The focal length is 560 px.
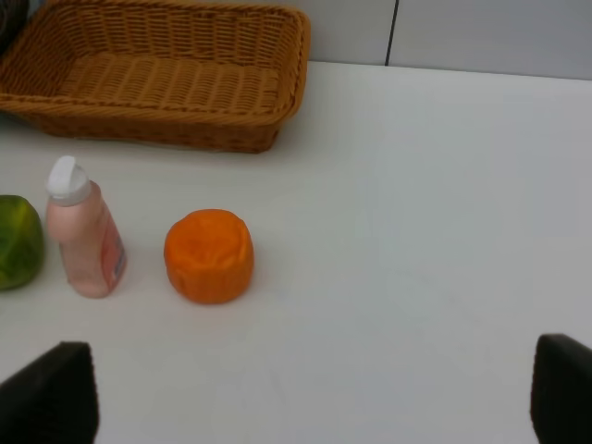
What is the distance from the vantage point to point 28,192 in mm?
508

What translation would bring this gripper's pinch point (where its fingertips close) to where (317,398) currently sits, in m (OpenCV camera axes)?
(0.011, 0.086, 0.259)

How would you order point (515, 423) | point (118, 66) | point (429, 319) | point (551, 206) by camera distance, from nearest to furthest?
point (515, 423)
point (429, 319)
point (551, 206)
point (118, 66)

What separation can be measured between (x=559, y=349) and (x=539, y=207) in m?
0.427

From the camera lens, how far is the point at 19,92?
1.774 ft

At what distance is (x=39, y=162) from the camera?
53.5 centimetres

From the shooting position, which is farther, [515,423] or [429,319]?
[429,319]

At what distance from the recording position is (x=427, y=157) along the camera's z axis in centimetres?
54.3

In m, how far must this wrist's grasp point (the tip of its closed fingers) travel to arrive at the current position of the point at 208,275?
0.280

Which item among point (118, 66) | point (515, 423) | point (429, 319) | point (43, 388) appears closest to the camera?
point (43, 388)

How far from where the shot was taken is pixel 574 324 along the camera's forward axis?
0.419m

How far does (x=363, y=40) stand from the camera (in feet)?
2.057

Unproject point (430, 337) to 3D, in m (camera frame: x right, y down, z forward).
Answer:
(0.100, 0.082, 0.410)

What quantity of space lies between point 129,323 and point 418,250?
237 mm

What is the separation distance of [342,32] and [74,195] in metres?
0.380

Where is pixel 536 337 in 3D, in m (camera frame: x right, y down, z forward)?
(0.177, 0.081, 0.411)

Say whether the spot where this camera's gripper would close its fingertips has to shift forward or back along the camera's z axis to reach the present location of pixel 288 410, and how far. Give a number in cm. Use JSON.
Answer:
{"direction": "forward", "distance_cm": 25.3}

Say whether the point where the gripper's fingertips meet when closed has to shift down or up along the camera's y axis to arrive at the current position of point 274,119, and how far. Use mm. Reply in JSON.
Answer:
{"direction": "up", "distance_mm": 122}

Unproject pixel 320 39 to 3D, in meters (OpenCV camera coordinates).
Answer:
(0.029, -0.211, 0.633)

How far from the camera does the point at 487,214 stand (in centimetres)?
49.2

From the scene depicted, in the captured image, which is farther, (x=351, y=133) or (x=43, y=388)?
(x=351, y=133)

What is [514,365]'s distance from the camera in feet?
1.299

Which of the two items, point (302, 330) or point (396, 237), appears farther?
point (396, 237)

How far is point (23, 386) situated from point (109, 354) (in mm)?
322

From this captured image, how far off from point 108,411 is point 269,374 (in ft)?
0.356

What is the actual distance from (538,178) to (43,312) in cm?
44.1

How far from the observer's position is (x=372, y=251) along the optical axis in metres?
0.464
